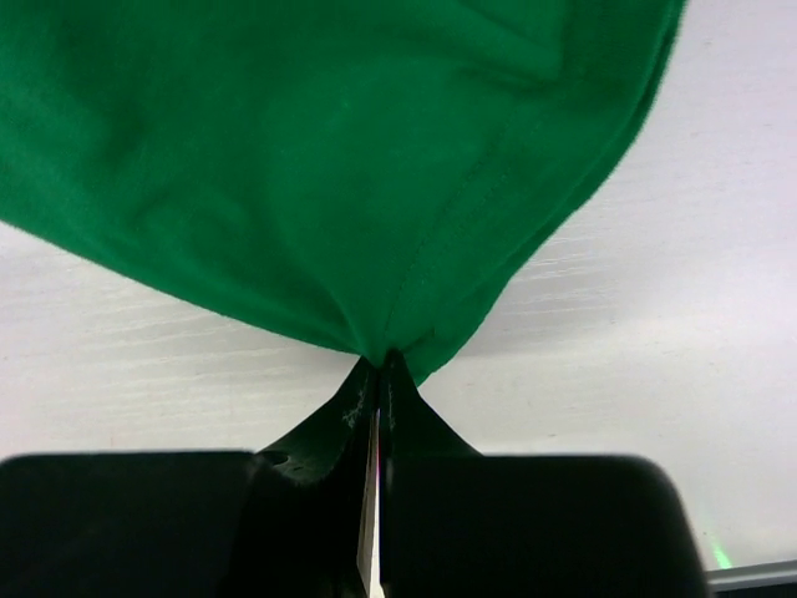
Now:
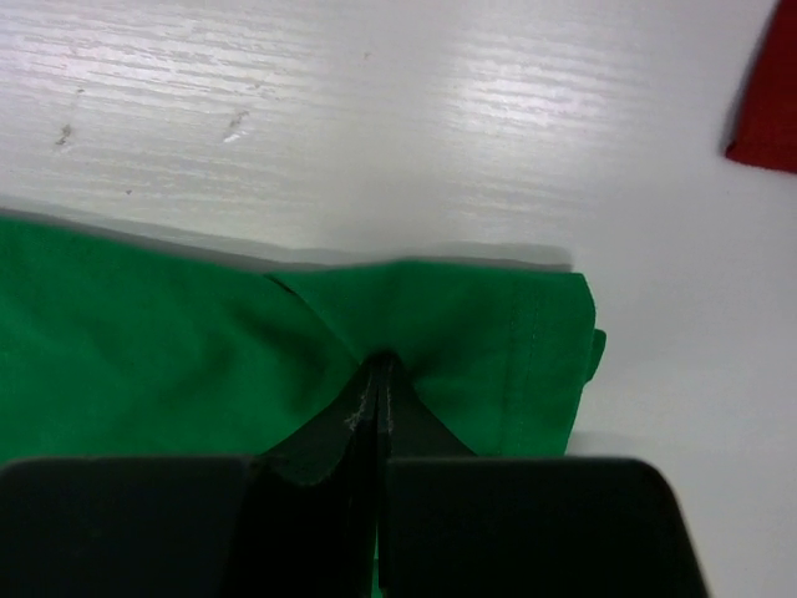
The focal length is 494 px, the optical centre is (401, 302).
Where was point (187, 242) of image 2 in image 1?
out of view
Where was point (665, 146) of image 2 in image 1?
out of view
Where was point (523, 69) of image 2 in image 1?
out of view
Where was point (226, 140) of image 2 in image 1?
out of view
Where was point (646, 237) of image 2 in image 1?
out of view
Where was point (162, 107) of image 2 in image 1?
out of view
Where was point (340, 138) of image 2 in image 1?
out of view
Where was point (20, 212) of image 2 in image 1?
out of view
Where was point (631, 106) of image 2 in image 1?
out of view
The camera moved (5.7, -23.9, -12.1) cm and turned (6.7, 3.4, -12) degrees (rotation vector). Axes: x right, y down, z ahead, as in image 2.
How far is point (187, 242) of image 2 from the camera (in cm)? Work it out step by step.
Same point in image 1: out of view, so can't triangulate
Depth ≈ 13.3 cm
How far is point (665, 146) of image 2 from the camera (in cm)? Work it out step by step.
Same point in image 1: out of view, so can't triangulate
Depth ≈ 12.4 cm
